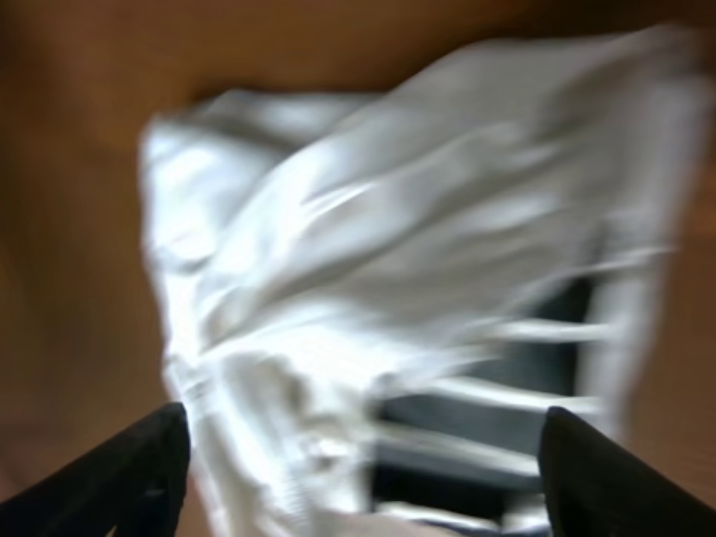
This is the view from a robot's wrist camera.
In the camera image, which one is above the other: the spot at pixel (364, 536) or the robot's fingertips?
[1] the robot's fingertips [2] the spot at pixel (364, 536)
[1]
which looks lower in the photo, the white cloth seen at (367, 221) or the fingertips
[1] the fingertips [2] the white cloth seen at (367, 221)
[1]
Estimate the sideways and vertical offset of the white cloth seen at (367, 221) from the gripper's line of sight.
Right by 0 mm, up by 7 mm.
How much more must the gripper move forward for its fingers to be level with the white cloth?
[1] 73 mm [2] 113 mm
[2]
